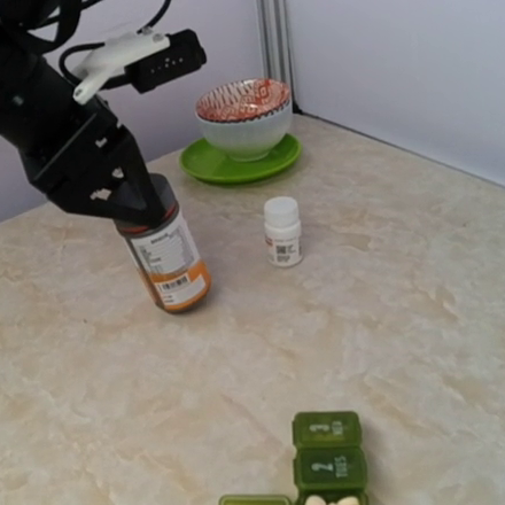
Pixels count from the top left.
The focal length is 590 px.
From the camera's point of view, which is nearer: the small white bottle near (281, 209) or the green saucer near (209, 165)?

The small white bottle

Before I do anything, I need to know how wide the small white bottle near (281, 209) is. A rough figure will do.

32 mm

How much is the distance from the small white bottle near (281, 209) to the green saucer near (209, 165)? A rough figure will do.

240 mm

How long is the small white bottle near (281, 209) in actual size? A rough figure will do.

64 mm

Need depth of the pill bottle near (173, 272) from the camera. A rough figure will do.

461 mm

